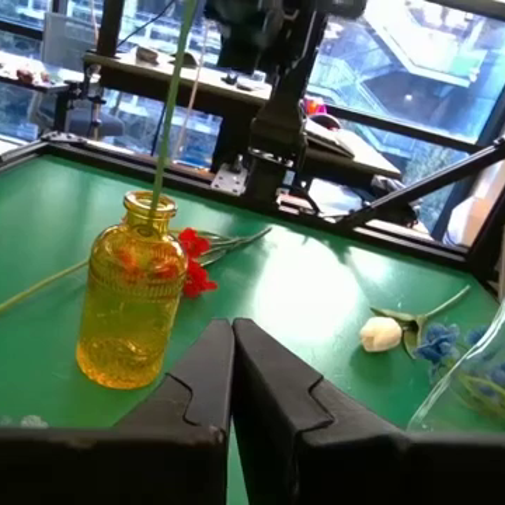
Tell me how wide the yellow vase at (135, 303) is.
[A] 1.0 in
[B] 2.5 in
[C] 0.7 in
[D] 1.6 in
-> [B] 2.5 in
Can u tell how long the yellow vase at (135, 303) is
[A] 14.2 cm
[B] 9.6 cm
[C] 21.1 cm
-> [A] 14.2 cm
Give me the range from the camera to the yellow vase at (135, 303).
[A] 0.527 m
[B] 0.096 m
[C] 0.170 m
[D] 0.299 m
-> [D] 0.299 m
